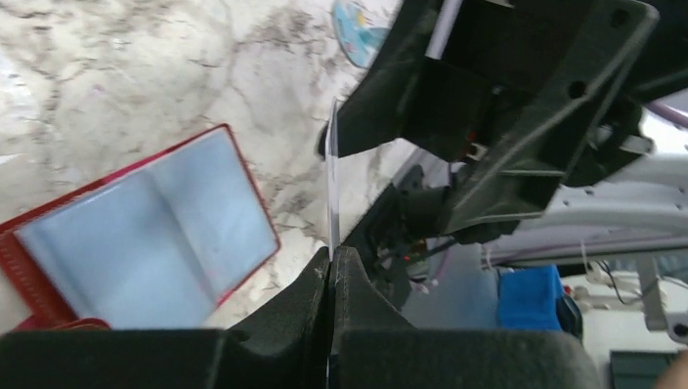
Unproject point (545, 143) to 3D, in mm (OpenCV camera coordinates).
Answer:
(95, -24, 197)

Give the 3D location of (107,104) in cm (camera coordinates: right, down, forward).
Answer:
(-13.0, -5.0, 23.7)

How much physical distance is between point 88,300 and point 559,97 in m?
0.232

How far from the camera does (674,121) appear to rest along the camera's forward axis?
0.335 meters

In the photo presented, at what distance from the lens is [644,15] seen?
16.6cm

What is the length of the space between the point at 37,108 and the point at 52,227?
5.9 centimetres

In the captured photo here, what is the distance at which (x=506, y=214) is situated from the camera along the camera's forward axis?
0.193 metres

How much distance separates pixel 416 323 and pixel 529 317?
40.9cm

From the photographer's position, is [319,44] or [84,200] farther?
[319,44]

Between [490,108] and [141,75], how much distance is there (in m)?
0.204

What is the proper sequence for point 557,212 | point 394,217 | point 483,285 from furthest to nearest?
point 483,285 > point 394,217 > point 557,212

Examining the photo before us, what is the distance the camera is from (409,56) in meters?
0.214

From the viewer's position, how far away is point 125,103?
24.6 centimetres

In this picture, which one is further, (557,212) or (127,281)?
(557,212)

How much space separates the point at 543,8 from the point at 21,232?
0.849 feet

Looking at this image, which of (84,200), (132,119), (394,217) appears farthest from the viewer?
(394,217)

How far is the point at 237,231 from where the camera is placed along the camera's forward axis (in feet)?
0.949

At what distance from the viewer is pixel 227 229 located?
0.282 meters

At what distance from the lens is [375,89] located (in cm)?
20.5

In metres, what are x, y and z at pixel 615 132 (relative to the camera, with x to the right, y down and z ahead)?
(0.186, -0.043, 0.285)

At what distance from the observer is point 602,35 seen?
17.4 cm

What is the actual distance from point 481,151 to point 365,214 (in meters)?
0.242

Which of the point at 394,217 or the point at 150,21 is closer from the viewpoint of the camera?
the point at 150,21
